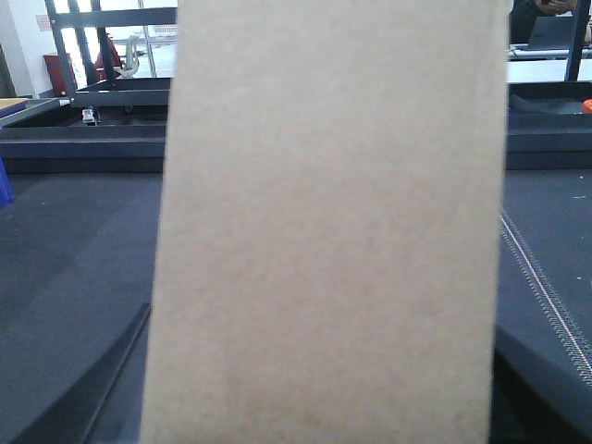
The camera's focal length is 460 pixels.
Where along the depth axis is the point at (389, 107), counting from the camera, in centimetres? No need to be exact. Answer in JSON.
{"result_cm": 8}
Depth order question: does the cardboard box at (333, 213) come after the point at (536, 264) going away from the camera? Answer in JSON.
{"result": false}
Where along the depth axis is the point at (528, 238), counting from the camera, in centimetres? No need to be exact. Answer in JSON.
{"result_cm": 70}
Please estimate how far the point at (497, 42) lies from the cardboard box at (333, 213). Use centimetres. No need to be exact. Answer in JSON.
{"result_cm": 4}
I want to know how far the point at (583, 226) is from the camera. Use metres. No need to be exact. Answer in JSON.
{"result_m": 0.72}
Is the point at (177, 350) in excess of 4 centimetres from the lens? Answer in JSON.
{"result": true}
